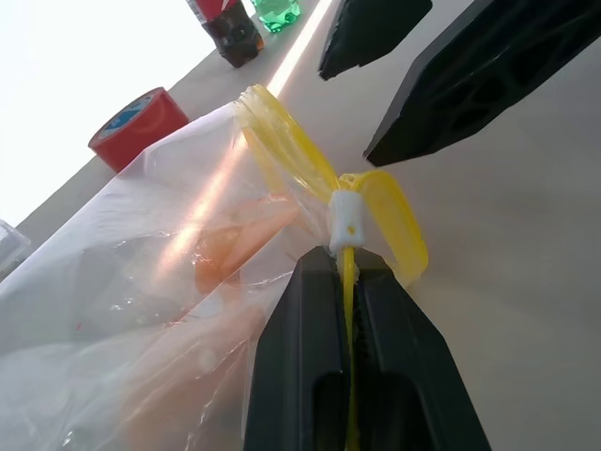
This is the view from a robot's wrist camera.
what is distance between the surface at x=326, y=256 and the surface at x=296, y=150 I'd say 5.3 centimeters.
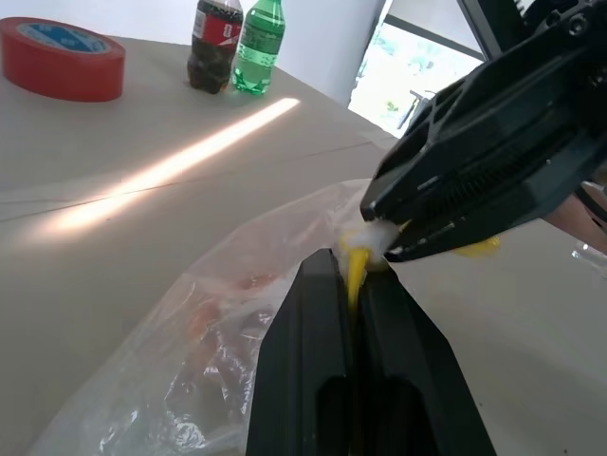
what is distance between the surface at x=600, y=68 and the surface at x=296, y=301 I'd say 8.5 centimeters.
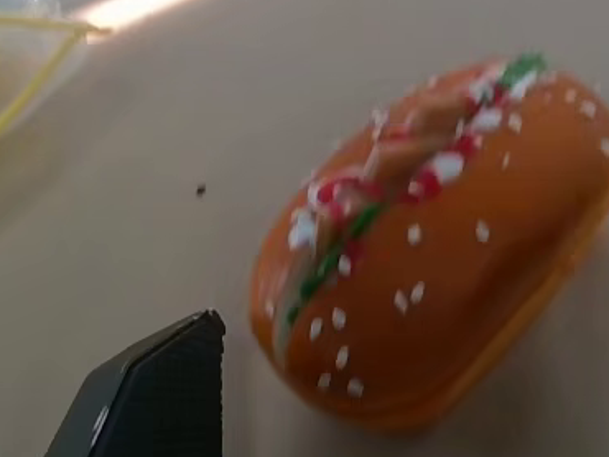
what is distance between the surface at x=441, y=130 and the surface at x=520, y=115 I'd say 1.3 centimeters.
